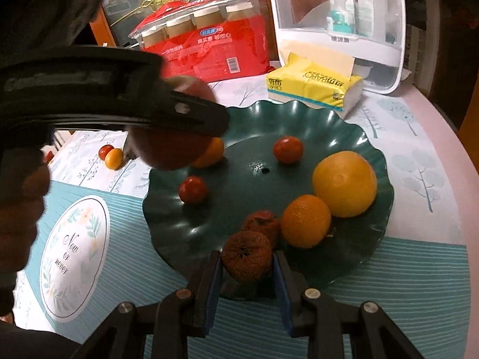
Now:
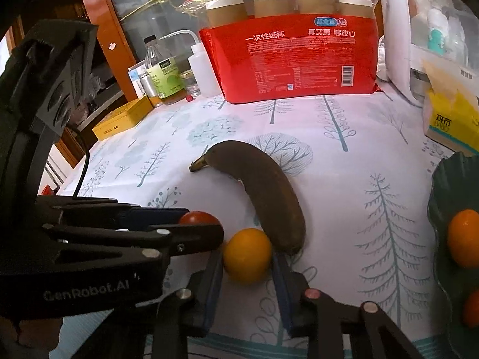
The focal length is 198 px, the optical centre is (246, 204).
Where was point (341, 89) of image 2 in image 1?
[231, 75]
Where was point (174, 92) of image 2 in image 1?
hidden
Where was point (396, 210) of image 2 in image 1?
hidden
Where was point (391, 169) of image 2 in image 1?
hidden
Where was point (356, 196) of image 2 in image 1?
hidden
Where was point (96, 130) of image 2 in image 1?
hidden
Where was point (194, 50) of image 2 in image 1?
hidden
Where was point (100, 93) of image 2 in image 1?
hidden
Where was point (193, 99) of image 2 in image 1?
hidden
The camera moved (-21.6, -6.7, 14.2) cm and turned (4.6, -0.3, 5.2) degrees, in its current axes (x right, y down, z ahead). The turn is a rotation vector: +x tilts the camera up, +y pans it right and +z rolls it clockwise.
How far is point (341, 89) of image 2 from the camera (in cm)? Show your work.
Same point in image 1: (231, 75)
Lens distortion: too large to triangulate
Estimated depth ≈ 26.1 cm
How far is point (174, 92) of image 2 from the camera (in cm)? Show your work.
Same point in image 1: hidden, so can't triangulate
Estimated depth ≈ 40.1 cm
